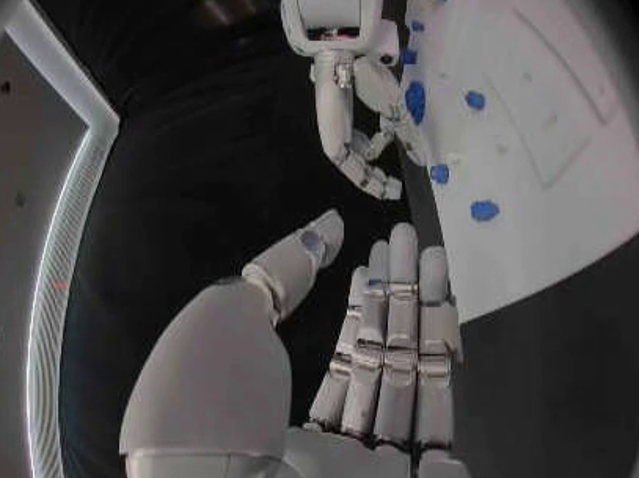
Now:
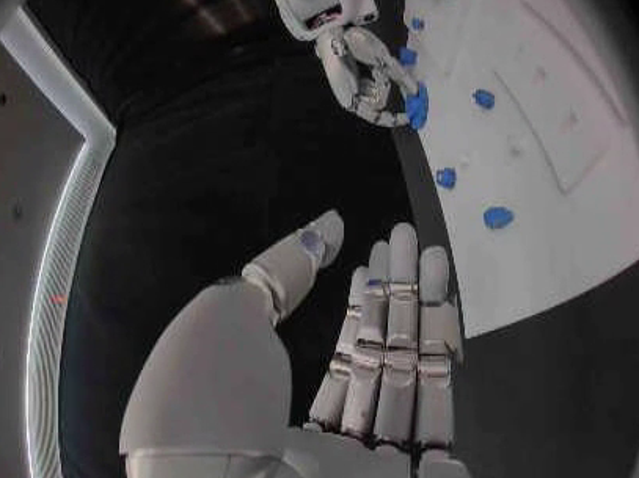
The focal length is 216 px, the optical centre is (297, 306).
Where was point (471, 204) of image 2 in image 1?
[461, 199]
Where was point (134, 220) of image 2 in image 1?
[136, 208]
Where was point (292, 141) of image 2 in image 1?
[294, 135]
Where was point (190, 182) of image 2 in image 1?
[193, 172]
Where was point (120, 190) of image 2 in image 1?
[122, 178]
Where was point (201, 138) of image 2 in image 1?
[204, 129]
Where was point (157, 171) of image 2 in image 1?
[160, 161]
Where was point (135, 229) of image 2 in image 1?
[138, 217]
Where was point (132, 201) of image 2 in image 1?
[135, 189]
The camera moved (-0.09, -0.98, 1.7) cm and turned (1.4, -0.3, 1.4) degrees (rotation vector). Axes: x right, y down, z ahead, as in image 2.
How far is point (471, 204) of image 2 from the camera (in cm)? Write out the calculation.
Same point in image 1: (461, 199)
Lens distortion: too large to triangulate
Depth ≈ 17.4 cm
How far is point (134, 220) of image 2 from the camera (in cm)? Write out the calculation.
Same point in image 1: (136, 208)
Lens distortion: too large to triangulate
Depth ≈ 81.1 cm
